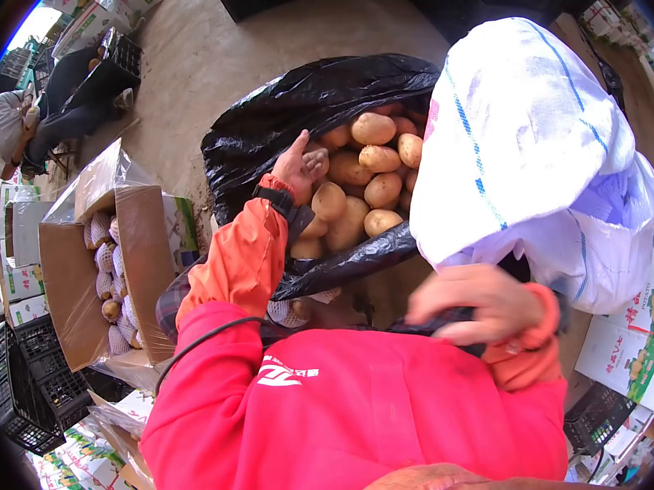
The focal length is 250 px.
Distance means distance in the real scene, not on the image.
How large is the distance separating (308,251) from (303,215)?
0.150m

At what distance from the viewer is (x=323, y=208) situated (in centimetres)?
45.5

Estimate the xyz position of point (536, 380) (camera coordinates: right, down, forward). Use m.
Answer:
(0.240, 0.159, 0.180)

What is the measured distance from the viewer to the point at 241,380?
0.571 ft

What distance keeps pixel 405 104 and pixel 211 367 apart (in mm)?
586

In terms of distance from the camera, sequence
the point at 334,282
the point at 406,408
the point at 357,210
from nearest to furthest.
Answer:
the point at 406,408 < the point at 334,282 < the point at 357,210

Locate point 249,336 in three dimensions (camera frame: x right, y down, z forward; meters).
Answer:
(-0.077, 0.090, 0.230)

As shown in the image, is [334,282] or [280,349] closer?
[280,349]

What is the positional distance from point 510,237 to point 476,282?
0.167m

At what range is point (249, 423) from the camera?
13.7cm

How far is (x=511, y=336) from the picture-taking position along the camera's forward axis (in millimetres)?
159

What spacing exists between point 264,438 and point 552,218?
0.394 metres

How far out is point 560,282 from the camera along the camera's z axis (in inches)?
6.97

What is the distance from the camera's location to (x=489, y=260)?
0.301 metres

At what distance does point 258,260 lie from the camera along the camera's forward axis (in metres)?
0.307

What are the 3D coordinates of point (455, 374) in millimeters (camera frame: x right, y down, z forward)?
(129, 132, 206)

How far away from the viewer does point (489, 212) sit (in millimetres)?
213

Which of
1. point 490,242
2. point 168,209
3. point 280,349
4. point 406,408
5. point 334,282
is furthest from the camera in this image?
point 168,209

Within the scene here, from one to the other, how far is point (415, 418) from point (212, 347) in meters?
0.182

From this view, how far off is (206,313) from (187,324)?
0.027 meters

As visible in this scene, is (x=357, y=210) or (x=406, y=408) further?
(x=357, y=210)

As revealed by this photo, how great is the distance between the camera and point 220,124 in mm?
425
